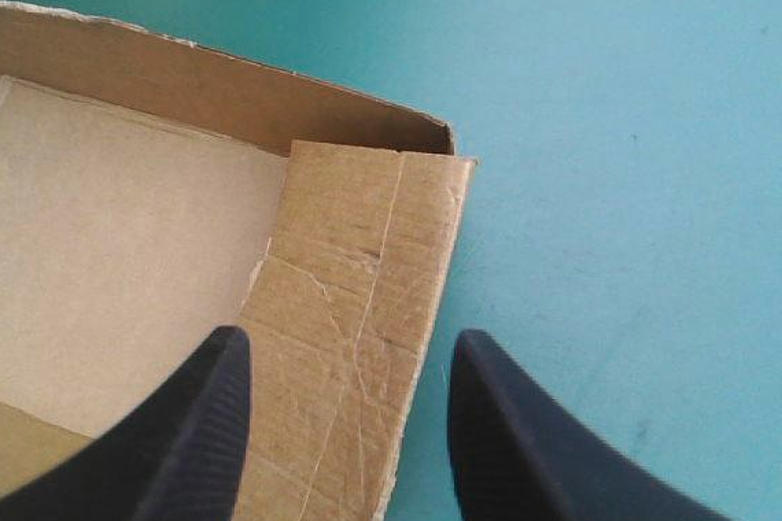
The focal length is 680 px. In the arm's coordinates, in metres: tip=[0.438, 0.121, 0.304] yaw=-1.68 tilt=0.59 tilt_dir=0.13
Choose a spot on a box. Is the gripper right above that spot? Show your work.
Box: at (125, 189)
Where the gripper would land: (393, 360)
Offset right in the image ≈ -0.155 m
Offset up in the image ≈ 0.087 m
Image right, in the arm's axes = (cos(yaw), sin(yaw)) = (cos(-1.68), sin(-1.68)) = (-0.109, -0.994)
Image up, in the arm's axes = (-sin(yaw), cos(yaw)) = (0.994, -0.109)
Move = offset right · image right + offset up · image up = -0.155 · (-0.109, -0.994) + 0.087 · (0.994, -0.109) = (0.103, 0.145) m
Target = tip + move = (0.438, 0.121) + (0.103, 0.145) = (0.541, 0.266) m
Distance to move = √(0.103² + 0.145²) = 0.178 m
Lined up (within 0.02 m)? 0.178 ≥ 0.02, so no
